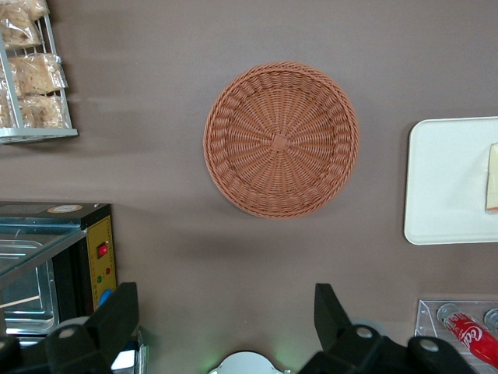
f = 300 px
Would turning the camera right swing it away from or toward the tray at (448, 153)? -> toward
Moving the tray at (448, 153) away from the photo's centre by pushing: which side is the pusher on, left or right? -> left
